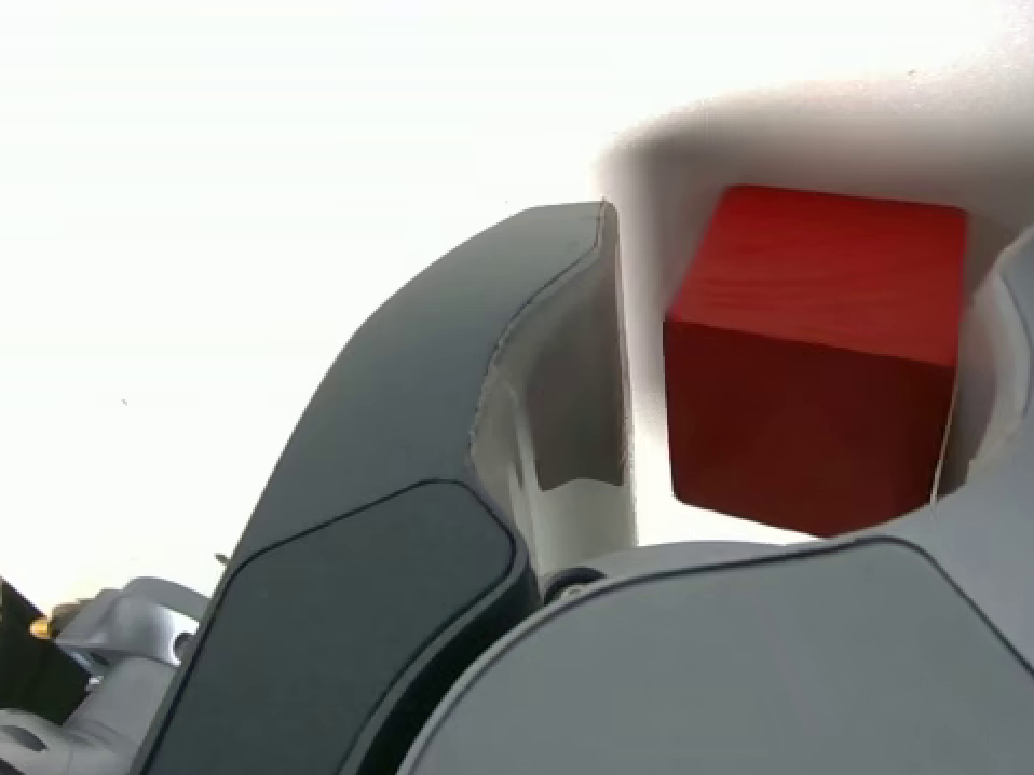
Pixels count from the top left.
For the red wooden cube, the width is 3.8 cm.
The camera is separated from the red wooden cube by 11.1 cm.
